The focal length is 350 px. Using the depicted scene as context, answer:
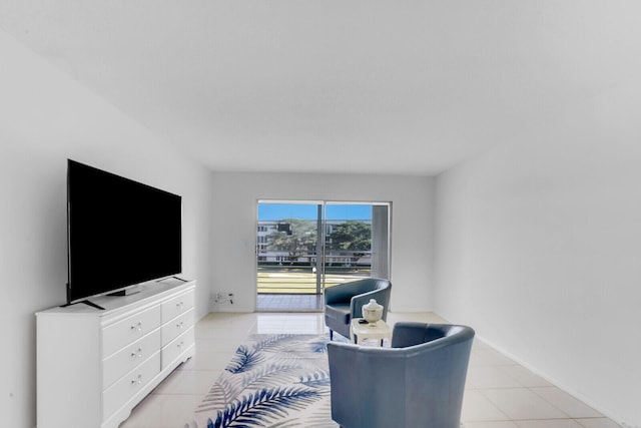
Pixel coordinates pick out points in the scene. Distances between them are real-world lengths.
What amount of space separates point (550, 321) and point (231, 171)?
505 cm

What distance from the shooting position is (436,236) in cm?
634

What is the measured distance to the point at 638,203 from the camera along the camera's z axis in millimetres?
2457

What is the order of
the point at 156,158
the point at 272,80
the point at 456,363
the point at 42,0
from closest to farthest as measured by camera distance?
1. the point at 42,0
2. the point at 456,363
3. the point at 272,80
4. the point at 156,158

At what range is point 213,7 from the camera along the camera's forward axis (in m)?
1.77

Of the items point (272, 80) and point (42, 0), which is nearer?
point (42, 0)

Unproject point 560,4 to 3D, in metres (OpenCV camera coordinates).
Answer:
(1.17, -1.02, 1.72)

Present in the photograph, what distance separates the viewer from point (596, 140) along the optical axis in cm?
283

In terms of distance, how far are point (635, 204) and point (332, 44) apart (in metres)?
2.38

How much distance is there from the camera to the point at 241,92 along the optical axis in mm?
2812

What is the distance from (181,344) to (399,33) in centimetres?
339

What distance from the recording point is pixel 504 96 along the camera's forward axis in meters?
2.84

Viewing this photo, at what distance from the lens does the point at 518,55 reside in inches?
86.5

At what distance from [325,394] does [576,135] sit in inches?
123

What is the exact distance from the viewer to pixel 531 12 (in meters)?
1.78

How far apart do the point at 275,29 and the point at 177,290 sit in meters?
2.61

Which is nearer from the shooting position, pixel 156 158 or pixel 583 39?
pixel 583 39

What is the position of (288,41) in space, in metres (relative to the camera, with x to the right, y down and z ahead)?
(-0.19, -1.02, 2.08)

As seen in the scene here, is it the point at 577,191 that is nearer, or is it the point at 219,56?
the point at 219,56

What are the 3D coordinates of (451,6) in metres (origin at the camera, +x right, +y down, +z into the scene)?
(0.65, -1.02, 1.74)

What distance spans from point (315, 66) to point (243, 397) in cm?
269

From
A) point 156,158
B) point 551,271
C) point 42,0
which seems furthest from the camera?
point 156,158

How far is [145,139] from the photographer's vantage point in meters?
3.73
